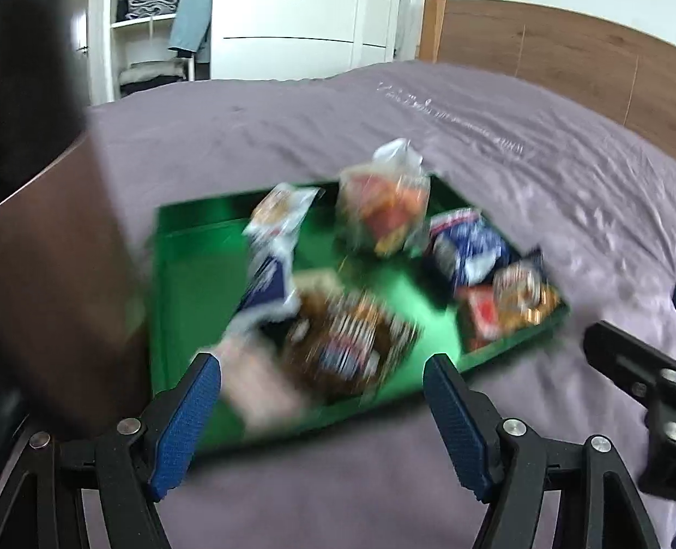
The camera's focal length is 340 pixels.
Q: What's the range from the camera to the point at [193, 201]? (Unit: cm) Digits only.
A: 27.6
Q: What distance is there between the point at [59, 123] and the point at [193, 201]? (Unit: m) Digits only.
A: 0.203
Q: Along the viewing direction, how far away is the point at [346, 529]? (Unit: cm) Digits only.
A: 11.5
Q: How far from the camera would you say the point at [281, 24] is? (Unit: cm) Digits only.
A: 113.0
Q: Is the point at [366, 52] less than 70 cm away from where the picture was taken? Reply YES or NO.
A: NO
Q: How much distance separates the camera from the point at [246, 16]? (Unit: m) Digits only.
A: 1.045
